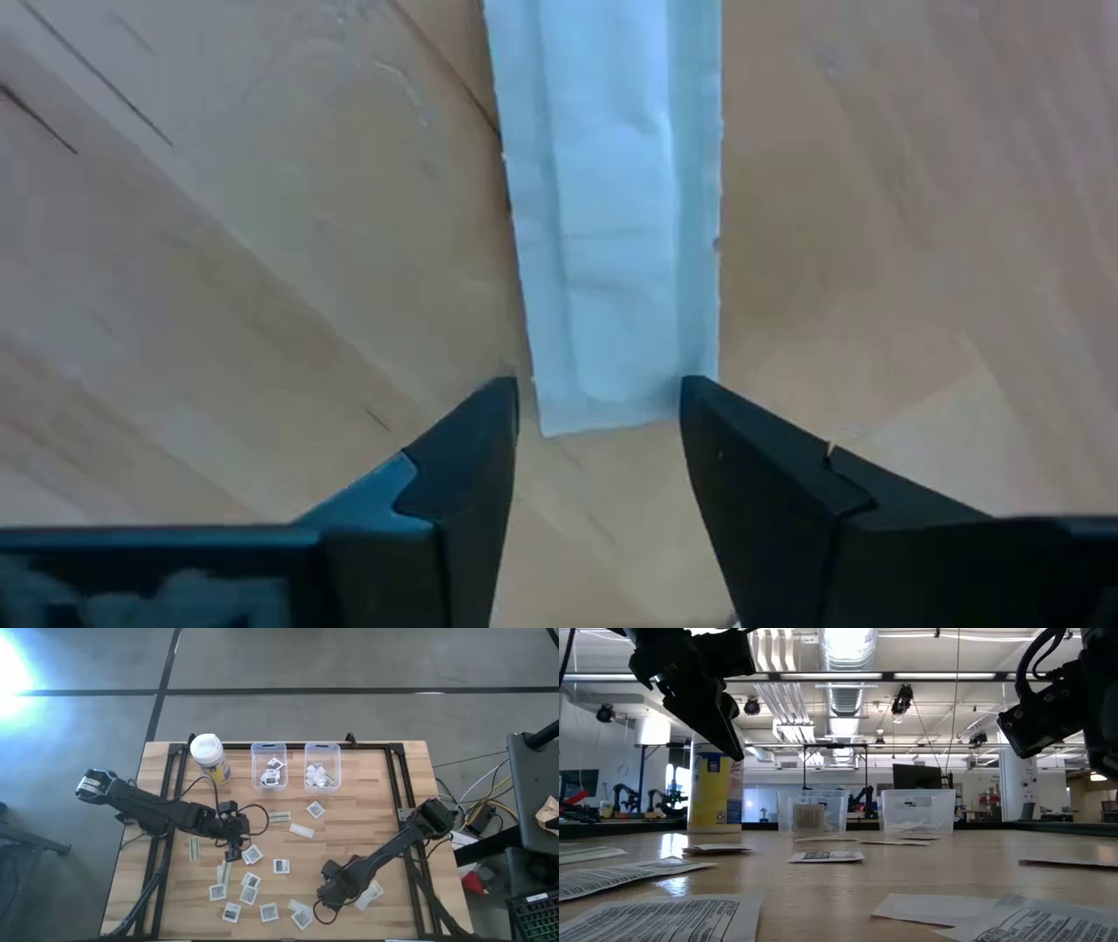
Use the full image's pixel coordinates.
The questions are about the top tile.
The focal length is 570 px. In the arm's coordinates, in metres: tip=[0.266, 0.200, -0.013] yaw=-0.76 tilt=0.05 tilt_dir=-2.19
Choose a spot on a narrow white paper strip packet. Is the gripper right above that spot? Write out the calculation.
Narrow white paper strip packet: at (608, 208)
Where the gripper would land: (610, 406)
Gap right in the image ≈ -0.003 m
Gap up in the image ≈ 0.039 m
Image right, in the arm's axes = (cos(yaw), sin(yaw)) = (cos(-0.76), sin(-0.76)) = (0.725, -0.689)
Image up, in the arm's axes = (-sin(yaw), cos(yaw)) = (0.689, 0.725)
Move = gap right · image right + gap up · image up = -0.003 · (0.725, -0.689) + 0.039 · (0.689, 0.725) = (0.025, 0.030) m
New position = tip + move = (0.266, 0.200) + (0.025, 0.030) = (0.291, 0.230) m
Length of the move = √(0.025² + 0.030²) = 0.039 m
Lined up (within 0.02 m)? 0.039 ≥ 0.02, so no
